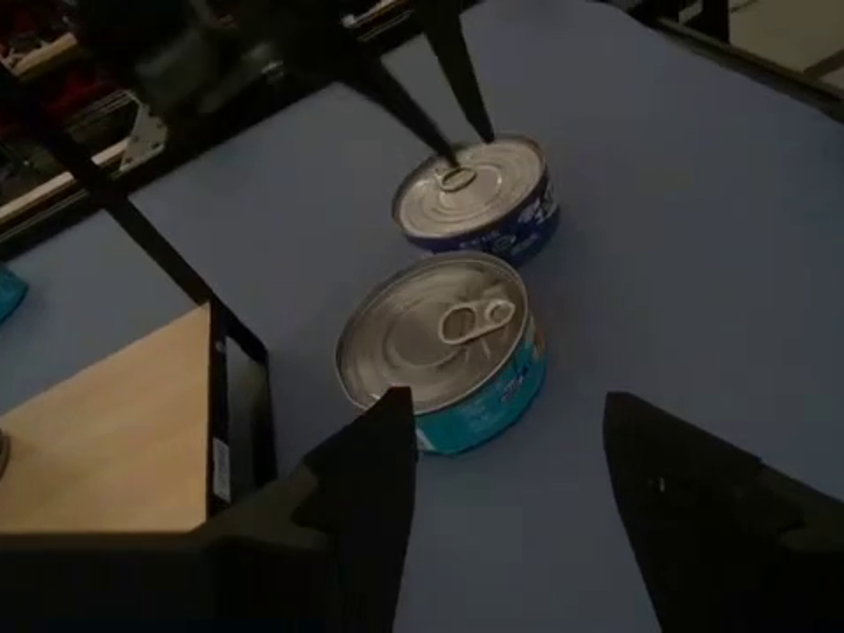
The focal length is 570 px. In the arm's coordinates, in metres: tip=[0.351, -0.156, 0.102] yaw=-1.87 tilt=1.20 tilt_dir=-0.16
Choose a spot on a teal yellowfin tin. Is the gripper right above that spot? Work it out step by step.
Teal yellowfin tin: at (438, 343)
Going straight down, the gripper lands at: (616, 613)
Offset right in the picture ≈ -0.049 m
Offset up in the picture ≈ 0.099 m
Picture right, in the arm's axes = (cos(yaw), sin(yaw)) = (cos(-1.87), sin(-1.87)) = (-0.295, -0.956)
Picture up, in the arm's axes = (-sin(yaw), cos(yaw)) = (0.956, -0.295)
Move = offset right * picture right + offset up * picture up = -0.049 * (-0.295, -0.956) + 0.099 * (0.956, -0.295) = (0.109, 0.018) m
New position = tip + move = (0.351, -0.156) + (0.109, 0.018) = (0.460, -0.138) m
Length of the move = sqrt(0.109^2 + 0.018^2) = 0.110 m
Lined up (within 0.02 m)? 0.110 >= 0.02, so no
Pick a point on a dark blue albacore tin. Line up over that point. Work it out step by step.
Dark blue albacore tin: at (475, 194)
Going straight down, the gripper lands at: (616, 613)
Offset right in the picture ≈ -0.028 m
Offset up in the picture ≈ 0.190 m
Picture right, in the arm's axes = (cos(yaw), sin(yaw)) = (cos(-1.87), sin(-1.87)) = (-0.295, -0.956)
Picture up, in the arm's axes = (-sin(yaw), cos(yaw)) = (0.956, -0.295)
Move = offset right * picture right + offset up * picture up = -0.028 * (-0.295, -0.956) + 0.190 * (0.956, -0.295) = (0.190, -0.029) m
New position = tip + move = (0.351, -0.156) + (0.190, -0.029) = (0.541, -0.185) m
Length of the move = sqrt(0.190^2 + (-0.029)^2) = 0.192 m
Lined up to begin with (within 0.02 m)? 0.192 >= 0.02, so no
